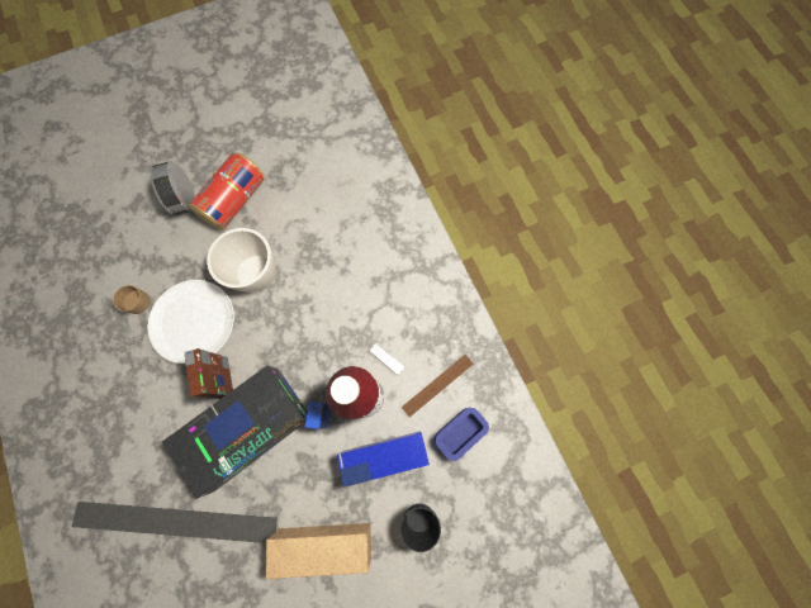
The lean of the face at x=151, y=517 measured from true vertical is 90°.
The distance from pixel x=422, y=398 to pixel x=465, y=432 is 8.3 cm.
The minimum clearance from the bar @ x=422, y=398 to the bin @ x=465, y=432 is 4.3 cm.
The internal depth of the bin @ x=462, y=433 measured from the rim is 2.9 cm.
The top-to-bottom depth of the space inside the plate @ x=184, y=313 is 0.9 cm.
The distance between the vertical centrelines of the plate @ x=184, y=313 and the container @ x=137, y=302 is 10.6 cm.
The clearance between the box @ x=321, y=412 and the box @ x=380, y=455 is 4.2 cm.
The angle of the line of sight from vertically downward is 14°.
